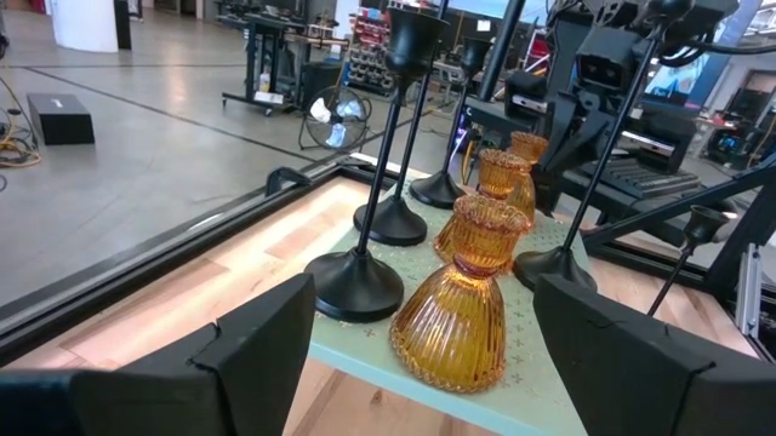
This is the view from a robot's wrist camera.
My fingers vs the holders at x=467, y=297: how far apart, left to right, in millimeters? 31 millimeters to the right or so.
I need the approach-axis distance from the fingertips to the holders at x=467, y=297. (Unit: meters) Looks like 0.090 meters.
